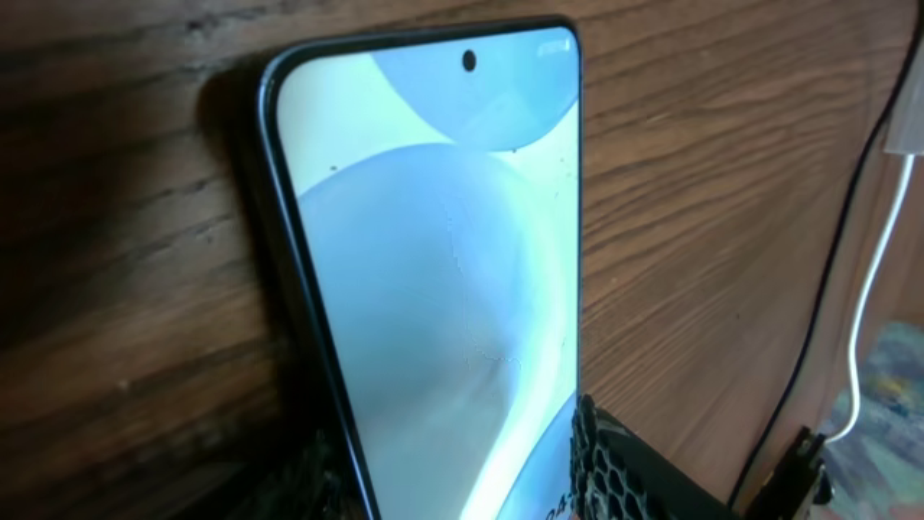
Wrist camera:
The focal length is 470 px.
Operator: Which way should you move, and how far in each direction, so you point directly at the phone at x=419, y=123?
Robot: left: 6 millimetres / up: 59 millimetres
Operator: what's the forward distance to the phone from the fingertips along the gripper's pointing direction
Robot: 5 millimetres
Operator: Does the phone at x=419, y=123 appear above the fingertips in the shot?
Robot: yes
